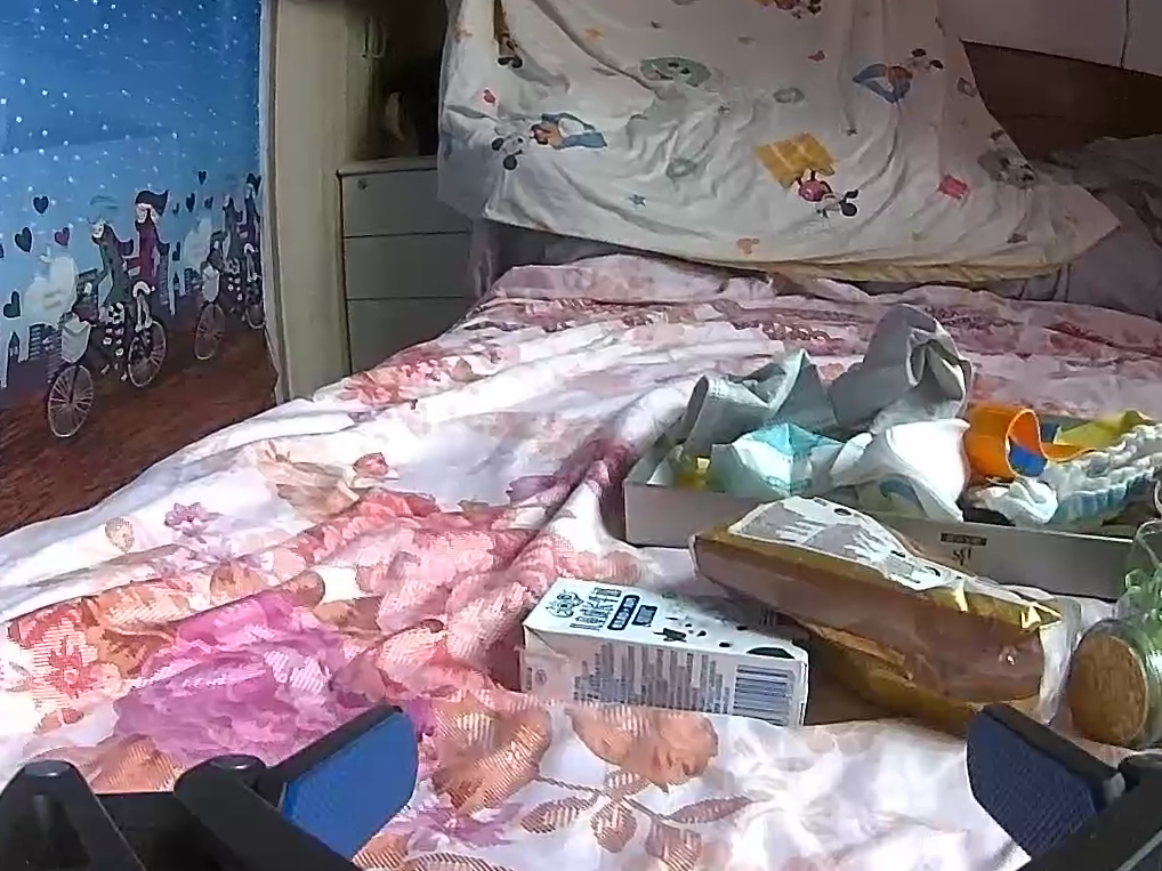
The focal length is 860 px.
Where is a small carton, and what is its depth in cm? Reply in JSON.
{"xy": [597, 644], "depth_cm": 31.1}
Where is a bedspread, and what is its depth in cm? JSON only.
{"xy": [362, 540], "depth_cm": 39.2}
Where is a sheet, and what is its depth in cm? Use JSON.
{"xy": [704, 56], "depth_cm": 136.1}
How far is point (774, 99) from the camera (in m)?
1.274
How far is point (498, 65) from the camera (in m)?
1.239
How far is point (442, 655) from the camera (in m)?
0.326
